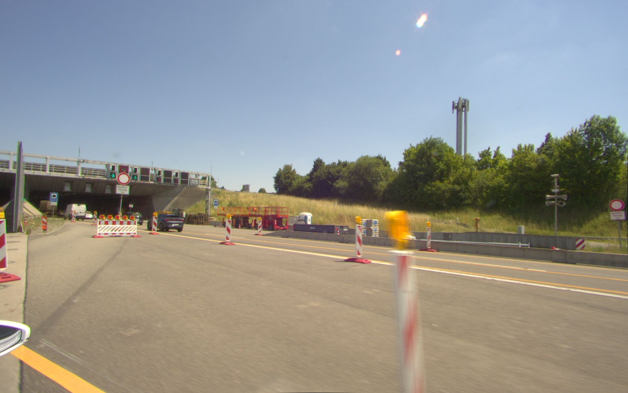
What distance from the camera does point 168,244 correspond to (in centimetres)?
1596

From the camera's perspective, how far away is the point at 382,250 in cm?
1731

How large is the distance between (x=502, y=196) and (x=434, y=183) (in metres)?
9.54

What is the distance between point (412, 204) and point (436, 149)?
10.3m

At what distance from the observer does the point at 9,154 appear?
42.6m

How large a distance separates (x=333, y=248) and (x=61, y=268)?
11843mm

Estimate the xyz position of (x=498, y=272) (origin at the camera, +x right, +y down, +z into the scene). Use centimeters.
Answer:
(581, 214, 1016)

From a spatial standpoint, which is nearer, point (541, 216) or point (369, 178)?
point (541, 216)

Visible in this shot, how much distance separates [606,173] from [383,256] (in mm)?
34279

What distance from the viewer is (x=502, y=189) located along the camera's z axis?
41239 mm

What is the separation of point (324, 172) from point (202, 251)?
6493cm

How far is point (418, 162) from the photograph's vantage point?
168 ft

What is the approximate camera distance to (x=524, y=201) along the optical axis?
129ft

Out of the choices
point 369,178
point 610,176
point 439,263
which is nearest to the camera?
point 439,263

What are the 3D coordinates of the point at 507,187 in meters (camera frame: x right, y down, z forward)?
(24.67, -1.84, 40.98)

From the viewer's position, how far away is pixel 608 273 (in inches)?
445

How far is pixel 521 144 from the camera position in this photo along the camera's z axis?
1707 inches

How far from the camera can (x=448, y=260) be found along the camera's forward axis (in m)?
13.5

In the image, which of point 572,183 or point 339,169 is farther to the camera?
point 339,169

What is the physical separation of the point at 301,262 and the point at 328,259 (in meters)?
1.48

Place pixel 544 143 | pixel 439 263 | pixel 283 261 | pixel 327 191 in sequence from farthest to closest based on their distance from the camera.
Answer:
1. pixel 327 191
2. pixel 544 143
3. pixel 439 263
4. pixel 283 261

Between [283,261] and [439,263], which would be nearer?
[283,261]

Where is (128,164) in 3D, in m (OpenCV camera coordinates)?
(-30.07, -5.82, 51.87)
